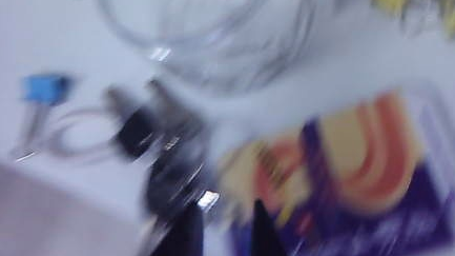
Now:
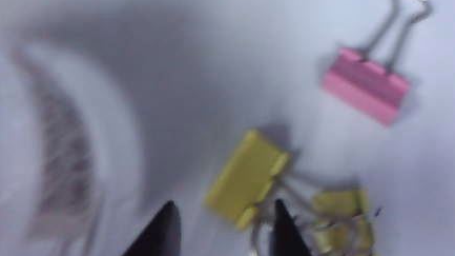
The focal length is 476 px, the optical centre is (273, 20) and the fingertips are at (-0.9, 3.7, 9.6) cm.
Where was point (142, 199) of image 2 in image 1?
[334, 8]
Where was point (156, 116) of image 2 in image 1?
out of view
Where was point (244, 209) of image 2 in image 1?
[397, 0]
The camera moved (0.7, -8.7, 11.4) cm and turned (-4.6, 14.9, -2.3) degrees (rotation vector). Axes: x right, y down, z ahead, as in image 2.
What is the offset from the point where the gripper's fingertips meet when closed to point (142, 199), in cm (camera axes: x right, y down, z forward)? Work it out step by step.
In image 1: (334, 8)
Lens distortion: small
Without the rotation = (334, 8) rotated by (4.6, -14.9, 2.3) degrees = (211, -31)
Shift in y = -31 - 199 = -230 px
Pixels from centre = -31 - 20 = -51 px
Depth = (focal length * move down - pixels from centre * move ahead) / shift = (476 * (-8.7) - (-51) * 11.4) / (-230) = (-4141.2 - (-581.4)) / (-230) = -3559.8 / (-230) = 15.5 cm
Right of the camera = (x - centre x) * depth / focal length = (142 - 273) * 15.5 / 476 = -4.3 cm
Down from the camera = (y - centre y) * depth / focal length = (199 - 20) * 15.5 / 476 = 5.8 cm
Offset = (right, down, depth) - fingertips = (-4.3, 5.8, 15.5) - (-0.9, 3.7, 9.6) = (-3.4, 2.1, 5.9) cm
Is that point where the fingertips would close? no
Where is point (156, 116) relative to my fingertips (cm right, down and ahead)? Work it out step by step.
In image 1: out of view, so can't triangulate
Depth by eye ~ 16.3 cm
Right of the camera = (x - centre x) * depth / focal length = (156 - 273) * 16.3 / 476 = -4.0 cm
Down from the camera = (y - centre y) * depth / focal length = (116 - 20) * 16.3 / 476 = 3.3 cm
Offset = (right, down, depth) - fingertips = (-4.0, 3.3, 16.3) - (-0.9, 3.7, 9.6) = (-3.1, -0.4, 6.7) cm
Is that point where the fingertips would close? no
